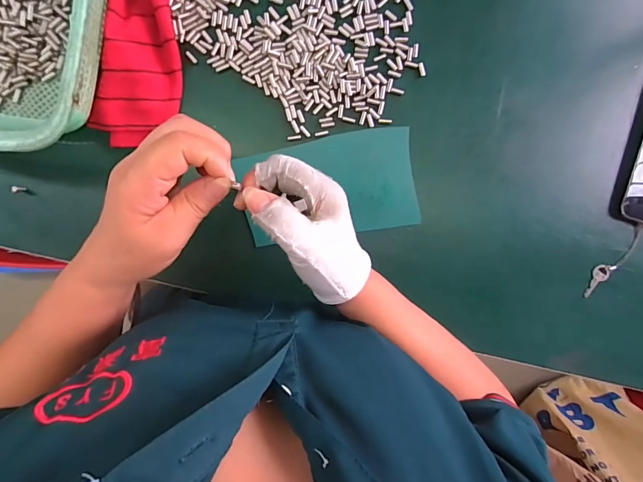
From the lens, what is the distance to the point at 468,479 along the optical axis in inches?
8.78

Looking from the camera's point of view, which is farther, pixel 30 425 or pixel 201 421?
pixel 30 425

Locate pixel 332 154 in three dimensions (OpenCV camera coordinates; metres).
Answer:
(0.011, -0.088, 0.395)

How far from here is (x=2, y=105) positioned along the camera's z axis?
1.197 ft

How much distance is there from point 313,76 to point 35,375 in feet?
1.119

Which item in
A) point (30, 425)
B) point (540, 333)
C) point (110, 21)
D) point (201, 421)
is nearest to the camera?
point (201, 421)

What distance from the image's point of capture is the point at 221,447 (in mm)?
190

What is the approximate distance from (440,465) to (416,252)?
22.3 cm

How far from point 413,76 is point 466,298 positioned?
24.0cm

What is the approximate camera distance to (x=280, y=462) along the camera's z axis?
0.653 ft

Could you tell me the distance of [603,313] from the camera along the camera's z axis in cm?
42.8

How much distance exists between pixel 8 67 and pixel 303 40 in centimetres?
26.4

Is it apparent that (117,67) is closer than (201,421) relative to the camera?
No

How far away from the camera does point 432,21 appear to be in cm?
38.3

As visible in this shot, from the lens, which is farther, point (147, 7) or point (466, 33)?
point (466, 33)

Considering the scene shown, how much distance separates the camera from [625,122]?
40.3 centimetres

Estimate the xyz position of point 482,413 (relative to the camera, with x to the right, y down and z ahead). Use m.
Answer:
(0.130, 0.139, 0.312)

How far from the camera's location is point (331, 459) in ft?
0.610

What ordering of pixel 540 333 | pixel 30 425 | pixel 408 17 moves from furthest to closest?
1. pixel 540 333
2. pixel 408 17
3. pixel 30 425

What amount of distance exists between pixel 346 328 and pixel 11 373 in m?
0.250

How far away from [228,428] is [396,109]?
12.78 inches

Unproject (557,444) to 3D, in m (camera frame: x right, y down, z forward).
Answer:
(0.615, 0.527, 0.995)

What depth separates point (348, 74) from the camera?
0.383 meters
